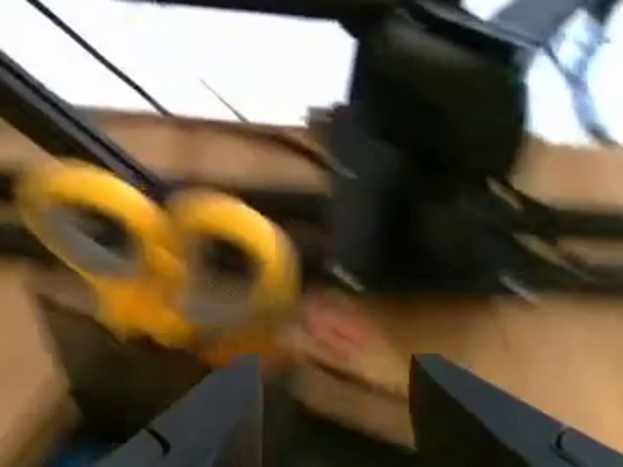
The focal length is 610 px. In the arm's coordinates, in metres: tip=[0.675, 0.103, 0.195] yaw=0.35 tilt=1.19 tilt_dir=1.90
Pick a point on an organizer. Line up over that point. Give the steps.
Organizer: pixel (123, 369)
Spot straight below the gripper: below the picture
Offset right in the picture ≈ -0.074 m
Offset up in the picture ≈ 0.093 m
Picture right, in the arm's axes = (cos(yaw), sin(yaw)) = (cos(0.35), sin(0.35)) = (0.939, 0.343)
Picture up, in the arm's axes = (-sin(yaw), cos(yaw)) = (-0.343, 0.939)
Move = offset right × picture right + offset up × picture up = -0.074 × (0.939, 0.343) + 0.093 × (-0.343, 0.939) = (-0.101, 0.062) m
Target = tip + move = (0.675, 0.103) + (-0.101, 0.062) = (0.574, 0.165) m
Length of the move = √((-0.101)² + 0.062²) = 0.119 m
Lined up already (within 0.02 m)? 0.119 ≥ 0.02, so no
